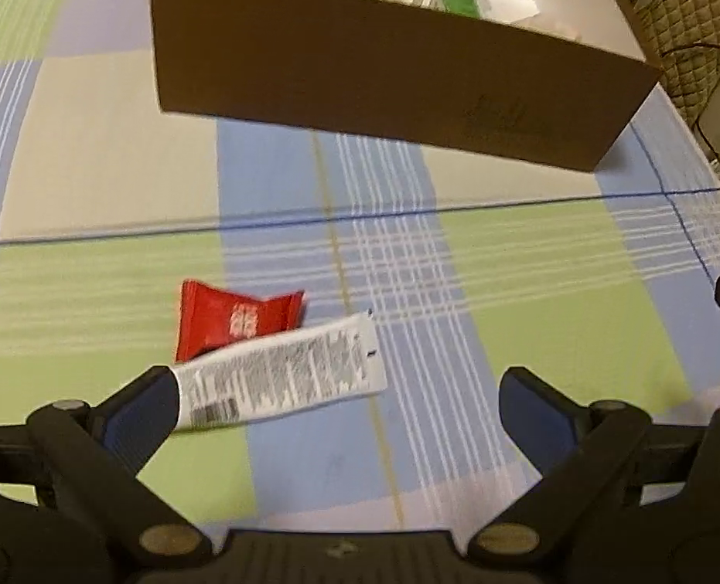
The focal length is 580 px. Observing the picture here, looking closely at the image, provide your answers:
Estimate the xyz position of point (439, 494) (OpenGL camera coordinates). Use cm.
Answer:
(4.3, -11.0, -29.9)

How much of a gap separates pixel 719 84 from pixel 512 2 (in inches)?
25.48

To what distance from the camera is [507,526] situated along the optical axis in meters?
0.067

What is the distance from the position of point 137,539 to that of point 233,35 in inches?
12.79

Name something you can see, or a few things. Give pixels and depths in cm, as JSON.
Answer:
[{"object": "red foil sachet", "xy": [232, 325], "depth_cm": 30.0}, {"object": "white printed tube", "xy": [278, 383], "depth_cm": 29.7}, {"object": "brown cardboard box", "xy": [387, 86], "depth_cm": 36.2}, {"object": "checked blue-green tablecloth", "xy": [549, 333], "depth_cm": 36.2}]

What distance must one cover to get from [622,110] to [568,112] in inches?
1.70

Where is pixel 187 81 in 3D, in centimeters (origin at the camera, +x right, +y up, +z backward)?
(-11.6, 14.0, -35.6)

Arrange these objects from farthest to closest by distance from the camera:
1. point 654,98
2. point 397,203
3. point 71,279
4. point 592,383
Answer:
point 654,98 → point 397,203 → point 592,383 → point 71,279

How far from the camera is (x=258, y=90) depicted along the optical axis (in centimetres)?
36.5

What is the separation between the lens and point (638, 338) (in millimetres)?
372

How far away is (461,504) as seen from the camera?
29.7 cm

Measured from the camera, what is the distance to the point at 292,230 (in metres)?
0.360

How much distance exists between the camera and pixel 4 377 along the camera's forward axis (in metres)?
0.277

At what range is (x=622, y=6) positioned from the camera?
0.385m

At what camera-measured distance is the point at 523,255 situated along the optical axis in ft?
1.274

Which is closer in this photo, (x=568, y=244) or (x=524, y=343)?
(x=524, y=343)

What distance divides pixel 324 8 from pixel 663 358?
1.063 ft

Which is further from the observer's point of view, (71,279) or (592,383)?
(592,383)
